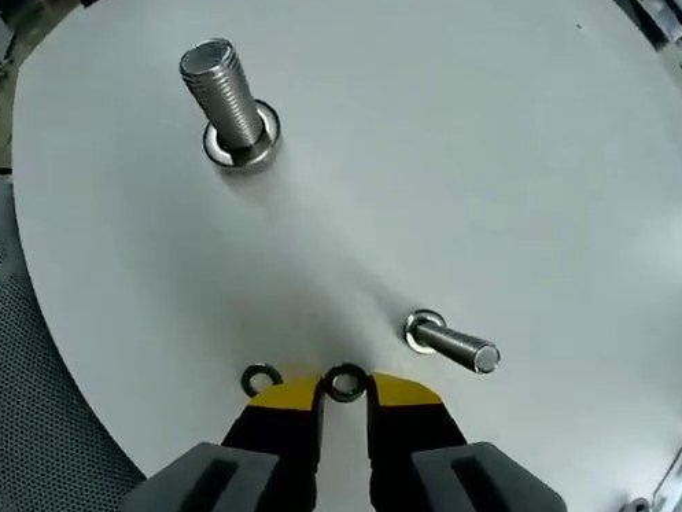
- If I'm looking through this camera, how far away is point [441, 235]? No need to be exact.
- Estimated at 137 millimeters.
- Give the depth of point [486, 428] relative to the camera. No need to be exact.
- It's about 129 millimeters away.
- I'd like the distance from the camera to point [367, 242]. No need to be exact.
- Depth: 134 millimeters.
- Can you tell how far point [316, 239] is from the camera? No need to be exact.
- Roughly 132 millimeters.
- how far away is point [465, 77] from the camera in this shot
No need to be exact.
- The camera is 150 millimeters from point [465, 77].
- Estimate the camera's range to point [483, 169]. No need to be exact.
- Close to 143 millimeters.
- Report the depth value at point [199, 264]. No need to be exact.
- Looks like 127 millimeters.
